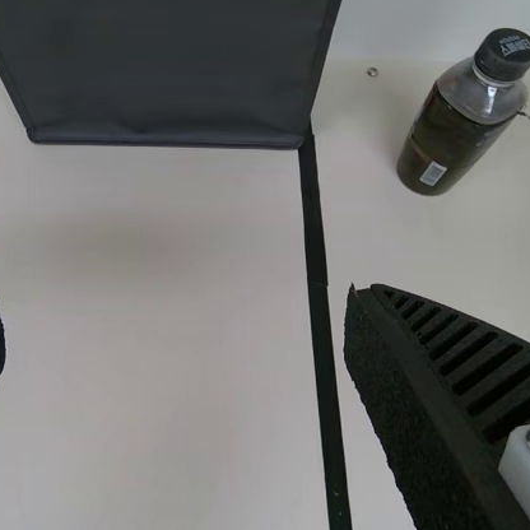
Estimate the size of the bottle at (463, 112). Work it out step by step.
Real size ≈ 16.4 cm
Edges: (404, 182), (529, 37)
Size in the image = √((529 − 404)² + (182 − 37)²) = 191 px
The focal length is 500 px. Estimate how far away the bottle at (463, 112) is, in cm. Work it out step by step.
Depth = focal length × real size ÷ size in the image = 500 × 16.4 ÷ 191 = 42.9 cm
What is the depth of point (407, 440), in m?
0.082
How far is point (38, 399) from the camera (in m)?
0.424
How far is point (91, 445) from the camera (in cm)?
40.8
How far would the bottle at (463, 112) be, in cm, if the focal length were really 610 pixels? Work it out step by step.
Depth = focal length × real size ÷ size in the image = 610 × 16.4 ÷ 191 = 52.4 cm
